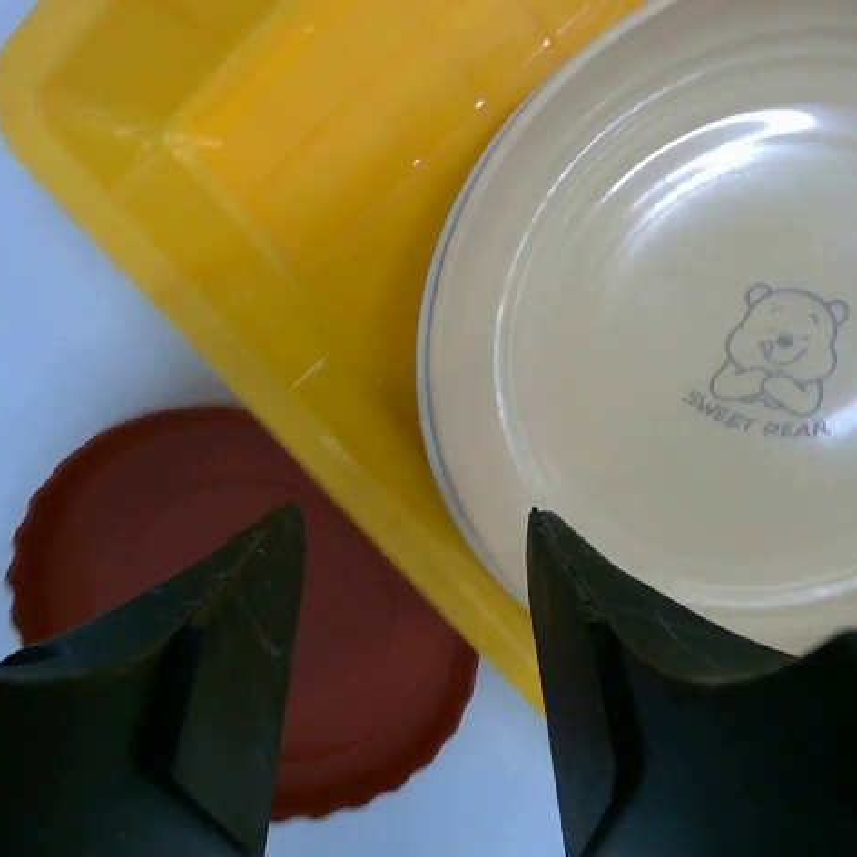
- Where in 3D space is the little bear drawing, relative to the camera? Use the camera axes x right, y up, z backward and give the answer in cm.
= (9.9, 2.6, -21.3)
